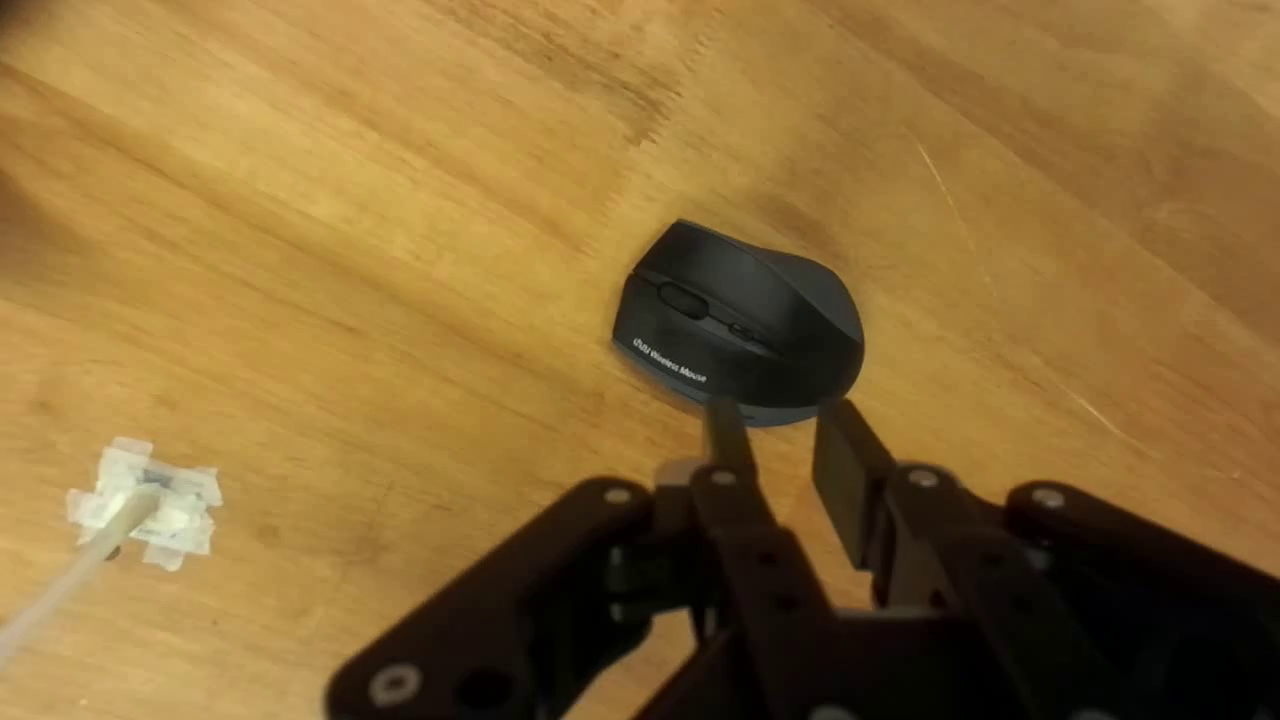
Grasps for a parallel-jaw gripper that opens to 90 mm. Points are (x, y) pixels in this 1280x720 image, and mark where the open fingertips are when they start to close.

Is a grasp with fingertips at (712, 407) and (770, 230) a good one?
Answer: Yes

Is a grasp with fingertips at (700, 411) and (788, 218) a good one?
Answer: Yes

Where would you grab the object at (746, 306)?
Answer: [[707, 415], [776, 220]]

